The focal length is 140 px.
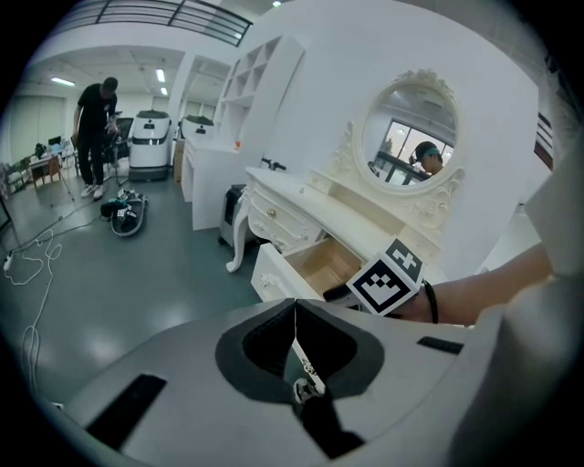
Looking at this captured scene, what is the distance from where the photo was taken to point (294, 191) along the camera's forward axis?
1.653 feet

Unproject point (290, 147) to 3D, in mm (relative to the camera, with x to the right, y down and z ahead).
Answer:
(-30, -641, 967)

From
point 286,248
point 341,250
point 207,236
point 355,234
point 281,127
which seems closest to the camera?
point 355,234

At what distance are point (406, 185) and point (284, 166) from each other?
0.81m

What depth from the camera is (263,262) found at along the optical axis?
247mm

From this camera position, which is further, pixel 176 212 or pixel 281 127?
pixel 176 212

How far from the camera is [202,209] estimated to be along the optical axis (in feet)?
3.65

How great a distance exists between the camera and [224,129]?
1.30m

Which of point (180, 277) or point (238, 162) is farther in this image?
point (238, 162)

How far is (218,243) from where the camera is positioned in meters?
1.17

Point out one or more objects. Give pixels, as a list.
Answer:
- oval mirror (409, 137)
- person (96, 137)

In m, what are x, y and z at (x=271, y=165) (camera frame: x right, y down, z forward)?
(-0.181, -0.511, 1.019)

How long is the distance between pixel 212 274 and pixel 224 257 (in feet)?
0.61

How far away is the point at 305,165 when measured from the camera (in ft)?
2.94

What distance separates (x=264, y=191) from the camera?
529mm

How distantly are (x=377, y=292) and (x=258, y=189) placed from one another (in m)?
0.53

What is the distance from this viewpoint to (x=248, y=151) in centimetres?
108.4

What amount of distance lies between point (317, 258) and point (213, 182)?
3.621ft
